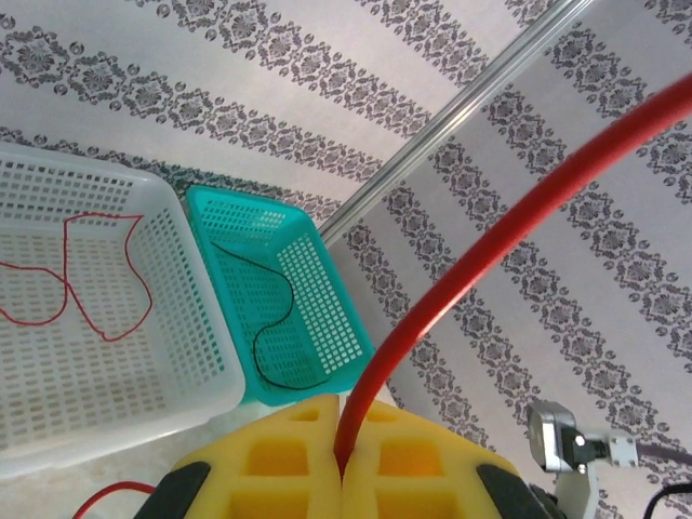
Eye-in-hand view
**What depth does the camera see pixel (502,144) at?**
About 779 mm.

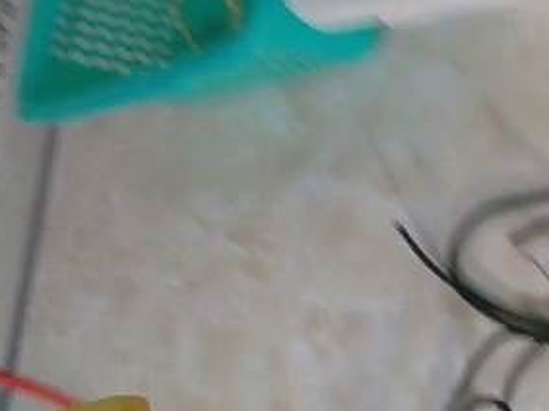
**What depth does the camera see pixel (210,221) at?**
About 508 mm.

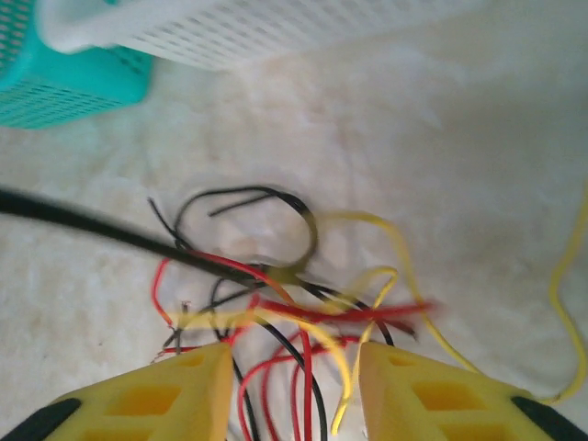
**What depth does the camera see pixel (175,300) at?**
About 262 mm.

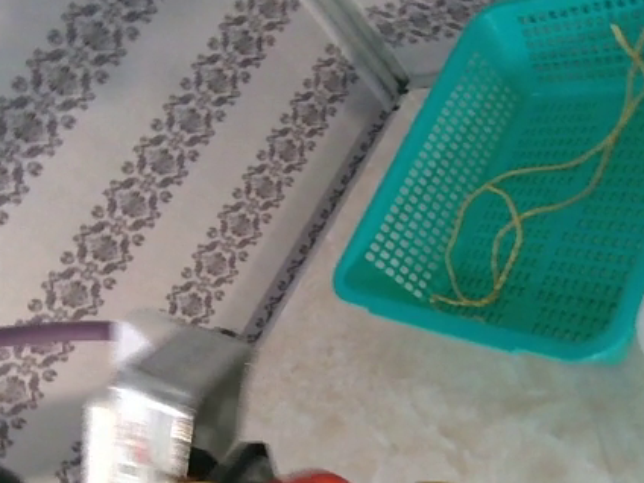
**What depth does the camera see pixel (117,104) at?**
About 652 mm.

